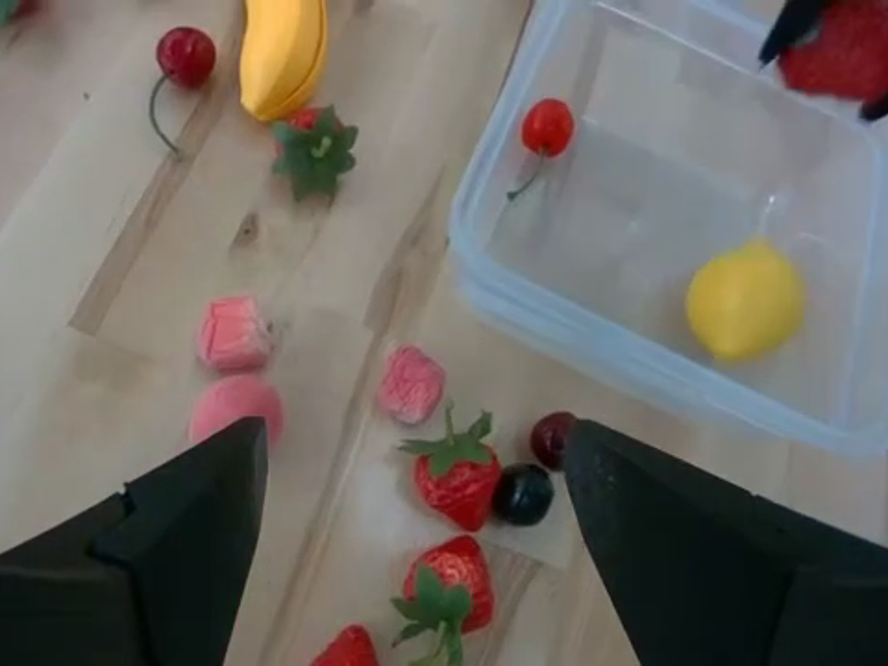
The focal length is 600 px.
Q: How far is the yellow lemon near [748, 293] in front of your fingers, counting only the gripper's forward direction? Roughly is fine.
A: 14 centimeters
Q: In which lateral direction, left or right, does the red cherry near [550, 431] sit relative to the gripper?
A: Right
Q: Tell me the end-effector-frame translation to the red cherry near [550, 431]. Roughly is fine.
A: Right 6 centimeters, down 6 centimeters and forward 11 centimeters
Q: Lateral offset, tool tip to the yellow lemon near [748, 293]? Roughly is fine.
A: Right 14 centimeters
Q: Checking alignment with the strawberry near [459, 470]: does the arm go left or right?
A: Right
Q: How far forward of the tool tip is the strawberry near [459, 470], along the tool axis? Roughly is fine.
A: 9 centimeters
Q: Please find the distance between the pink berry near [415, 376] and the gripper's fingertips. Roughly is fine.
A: 12 centimeters
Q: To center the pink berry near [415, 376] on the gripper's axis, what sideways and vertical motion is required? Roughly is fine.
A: Right 1 centimeter and down 4 centimeters
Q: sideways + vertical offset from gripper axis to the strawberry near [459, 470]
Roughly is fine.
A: Right 2 centimeters and down 6 centimeters
